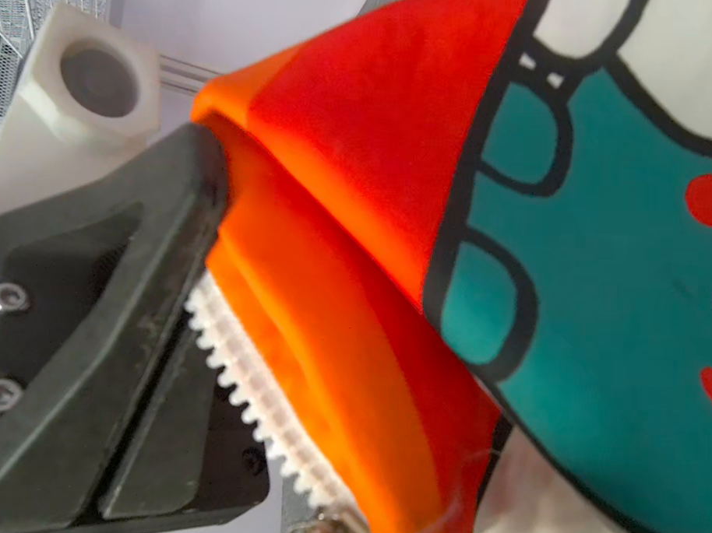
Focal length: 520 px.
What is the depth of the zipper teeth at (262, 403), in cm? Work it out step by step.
Real span ~ 4.0 cm
Opposite edges: (191, 292), (329, 506)
Span in pixels = sqrt((329 - 191)**2 + (506 - 292)**2) = 255 px
Depth = focal length * real span / span in pixels = 520 * 4.0 / 255 = 8.2 cm
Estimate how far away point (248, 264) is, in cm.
8.1
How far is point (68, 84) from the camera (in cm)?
15.4
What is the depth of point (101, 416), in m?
0.095
